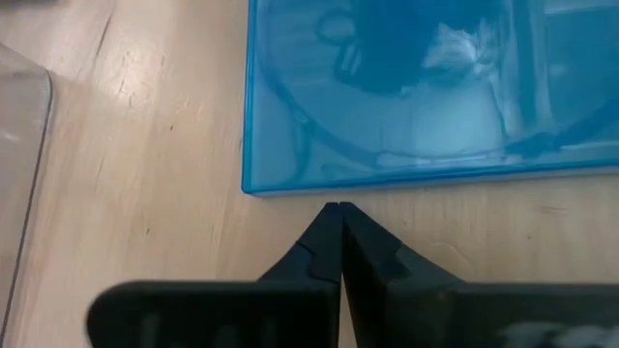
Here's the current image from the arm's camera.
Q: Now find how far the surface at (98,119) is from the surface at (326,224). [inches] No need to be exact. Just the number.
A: 5
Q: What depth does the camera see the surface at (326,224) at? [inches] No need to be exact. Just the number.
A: 3
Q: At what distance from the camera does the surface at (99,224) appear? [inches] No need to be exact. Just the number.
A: 5
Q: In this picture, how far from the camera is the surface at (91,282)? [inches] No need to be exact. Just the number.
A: 5
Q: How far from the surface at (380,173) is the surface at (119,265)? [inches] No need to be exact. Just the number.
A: 4
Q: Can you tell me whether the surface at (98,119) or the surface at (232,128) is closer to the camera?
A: surface at (232,128)
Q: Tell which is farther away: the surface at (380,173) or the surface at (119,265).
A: surface at (119,265)
